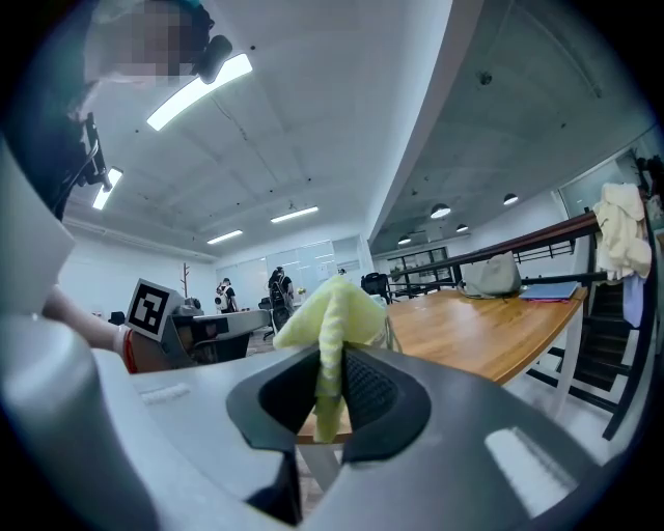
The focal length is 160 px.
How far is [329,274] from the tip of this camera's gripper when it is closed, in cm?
432.2

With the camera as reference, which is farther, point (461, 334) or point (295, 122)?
point (295, 122)

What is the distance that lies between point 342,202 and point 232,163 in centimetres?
304.5

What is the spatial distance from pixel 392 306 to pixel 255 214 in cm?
456.0

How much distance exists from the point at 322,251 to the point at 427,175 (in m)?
3.530

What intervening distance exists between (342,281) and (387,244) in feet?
19.512

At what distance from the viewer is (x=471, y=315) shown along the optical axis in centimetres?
45.8

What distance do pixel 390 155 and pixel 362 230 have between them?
2840 mm

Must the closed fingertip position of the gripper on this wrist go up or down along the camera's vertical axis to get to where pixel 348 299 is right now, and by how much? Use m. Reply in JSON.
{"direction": "up", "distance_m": 0.030}

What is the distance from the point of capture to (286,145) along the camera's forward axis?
8.268 ft

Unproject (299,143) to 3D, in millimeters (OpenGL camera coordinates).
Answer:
(-633, 2356, -2535)

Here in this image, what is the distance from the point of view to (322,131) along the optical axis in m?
2.347

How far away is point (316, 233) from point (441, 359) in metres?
4.452

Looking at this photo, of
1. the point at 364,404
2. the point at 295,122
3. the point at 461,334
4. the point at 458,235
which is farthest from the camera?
the point at 458,235

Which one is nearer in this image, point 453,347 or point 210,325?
point 210,325

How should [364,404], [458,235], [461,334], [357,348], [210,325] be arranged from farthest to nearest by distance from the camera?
[458,235]
[461,334]
[210,325]
[357,348]
[364,404]

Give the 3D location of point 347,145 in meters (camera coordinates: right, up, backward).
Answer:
(0.302, 2.474, -2.753)

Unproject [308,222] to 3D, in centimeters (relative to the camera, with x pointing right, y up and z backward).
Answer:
(-70.7, 130.8, -457.1)

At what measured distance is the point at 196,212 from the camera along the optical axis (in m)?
3.439

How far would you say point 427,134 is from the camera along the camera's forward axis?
1.056m

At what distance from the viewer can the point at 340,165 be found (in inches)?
130.39

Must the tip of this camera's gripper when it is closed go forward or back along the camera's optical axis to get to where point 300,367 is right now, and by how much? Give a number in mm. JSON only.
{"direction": "back", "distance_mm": 31}

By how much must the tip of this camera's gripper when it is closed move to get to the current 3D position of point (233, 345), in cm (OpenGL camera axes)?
(-12.7, -5.6, -7.3)

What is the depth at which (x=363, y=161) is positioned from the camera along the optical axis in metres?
2.744

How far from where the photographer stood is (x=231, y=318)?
0.570 feet

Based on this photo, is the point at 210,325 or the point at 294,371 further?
the point at 210,325

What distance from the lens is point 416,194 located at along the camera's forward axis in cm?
409.7
